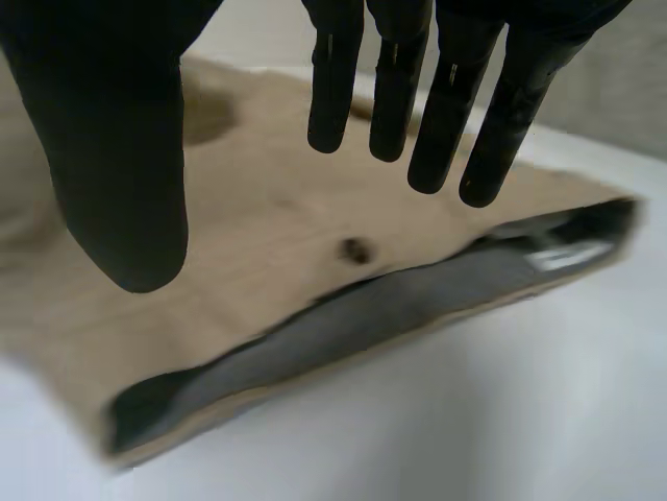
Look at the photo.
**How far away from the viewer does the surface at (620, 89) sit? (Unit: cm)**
I'd say 61.6 centimetres.

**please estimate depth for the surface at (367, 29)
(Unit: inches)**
34.8 inches.

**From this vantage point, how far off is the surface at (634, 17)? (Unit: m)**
It's about 0.582 metres away.

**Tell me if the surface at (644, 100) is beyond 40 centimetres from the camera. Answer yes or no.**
yes

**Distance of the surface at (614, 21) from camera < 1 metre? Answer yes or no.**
yes

